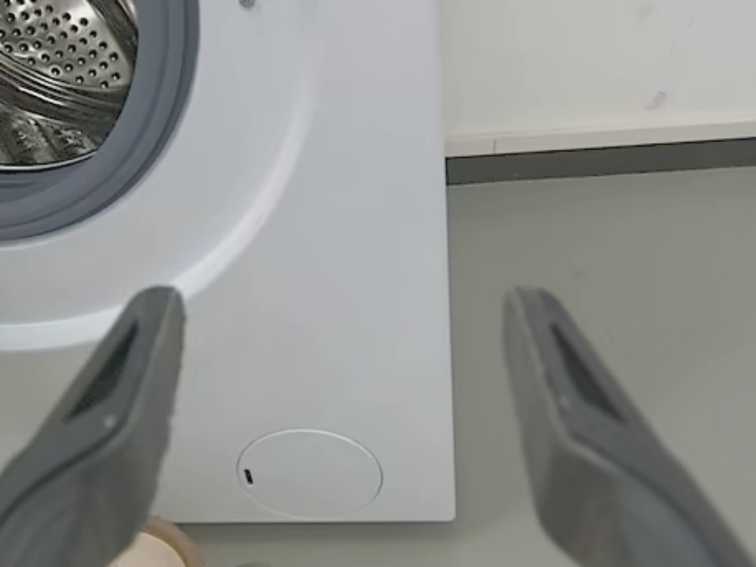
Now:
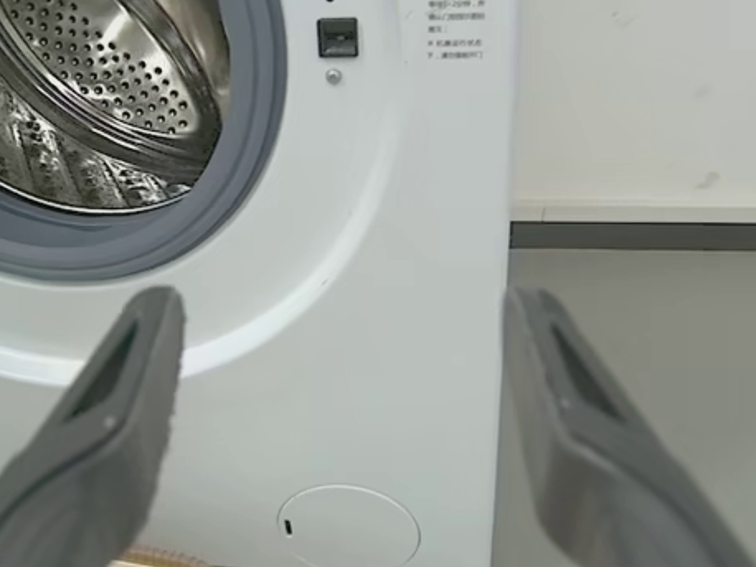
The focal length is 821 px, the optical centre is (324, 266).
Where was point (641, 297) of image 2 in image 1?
[595, 224]
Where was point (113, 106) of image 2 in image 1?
[40, 63]
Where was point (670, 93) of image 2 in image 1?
[613, 13]
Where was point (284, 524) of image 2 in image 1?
[244, 474]
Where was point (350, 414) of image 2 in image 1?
[299, 356]
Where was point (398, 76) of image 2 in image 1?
out of view
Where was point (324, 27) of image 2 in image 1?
out of view
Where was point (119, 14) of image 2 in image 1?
out of view
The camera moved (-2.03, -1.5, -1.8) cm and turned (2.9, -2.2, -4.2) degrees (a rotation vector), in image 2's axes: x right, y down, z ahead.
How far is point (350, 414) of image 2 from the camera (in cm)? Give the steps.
Same point in image 1: (299, 356)
Lens distortion: small
With the camera's turn undone = (299, 356) rotated by (-2.9, 2.2, 4.2) degrees = (322, 397)
Disparity in x = 322 − 350 = -28 px
Pixels from centre = 322 − 324 = -2 px
Depth = (focal length × move right − pixels from centre × move ahead) ÷ disparity = (821 × (-2.03) − (-2) × (-1.8)) ÷ (-28) = (-1666.63 − 3.6) ÷ (-28) = -1670.23 ÷ (-28) = 59.7 cm
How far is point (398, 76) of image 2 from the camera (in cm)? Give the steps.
Same point in image 1: out of view, so can't triangulate
Depth by eye ≈ 45.1 cm
